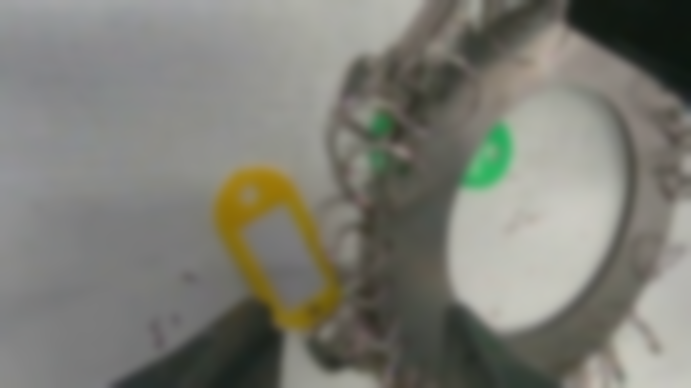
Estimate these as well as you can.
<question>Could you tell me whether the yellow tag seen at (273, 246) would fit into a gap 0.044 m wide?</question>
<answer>Yes</answer>
